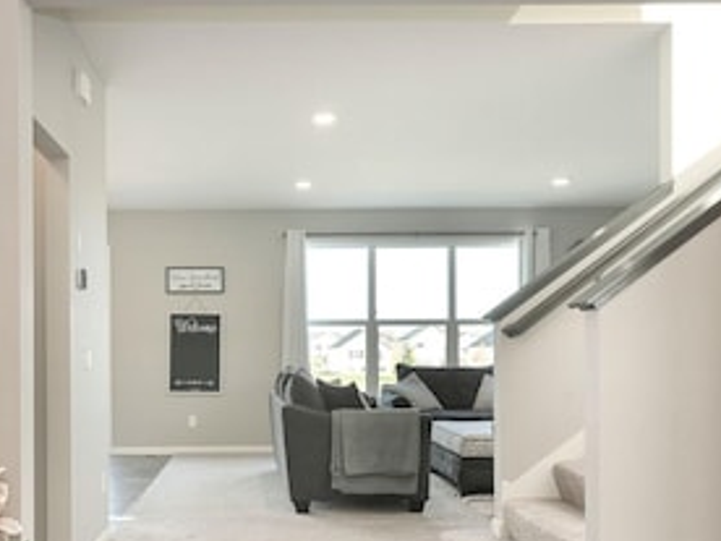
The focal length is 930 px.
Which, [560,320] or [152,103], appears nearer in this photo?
[560,320]

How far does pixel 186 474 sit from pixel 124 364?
2.25 metres

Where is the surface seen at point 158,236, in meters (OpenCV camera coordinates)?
(-2.20, -0.36, 10.00)

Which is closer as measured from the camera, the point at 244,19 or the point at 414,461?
the point at 244,19

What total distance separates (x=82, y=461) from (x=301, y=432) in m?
2.06

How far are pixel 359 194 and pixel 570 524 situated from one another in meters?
5.71

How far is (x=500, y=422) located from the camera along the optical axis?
4773 millimetres

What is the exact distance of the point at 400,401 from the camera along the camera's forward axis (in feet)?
23.3

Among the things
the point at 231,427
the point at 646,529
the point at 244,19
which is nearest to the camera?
the point at 646,529

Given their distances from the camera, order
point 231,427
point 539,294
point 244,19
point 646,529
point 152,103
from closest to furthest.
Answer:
1. point 646,529
2. point 244,19
3. point 539,294
4. point 152,103
5. point 231,427

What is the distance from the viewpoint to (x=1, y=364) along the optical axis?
294 centimetres

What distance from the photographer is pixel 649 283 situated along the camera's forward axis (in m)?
3.31

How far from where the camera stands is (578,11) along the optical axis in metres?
4.78

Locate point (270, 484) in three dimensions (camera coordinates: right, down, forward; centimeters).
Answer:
(-74, 176, 748)

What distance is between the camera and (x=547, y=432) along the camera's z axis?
4740 mm

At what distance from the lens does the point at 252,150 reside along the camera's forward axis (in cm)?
730

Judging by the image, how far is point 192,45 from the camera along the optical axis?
487cm

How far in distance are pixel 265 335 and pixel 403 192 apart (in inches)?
85.6

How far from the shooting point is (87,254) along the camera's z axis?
4755mm

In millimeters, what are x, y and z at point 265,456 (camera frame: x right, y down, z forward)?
(-1001, 1942, 9568)

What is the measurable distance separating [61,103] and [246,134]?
260 centimetres

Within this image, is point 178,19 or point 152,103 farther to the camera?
point 152,103

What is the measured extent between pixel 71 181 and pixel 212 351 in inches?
221
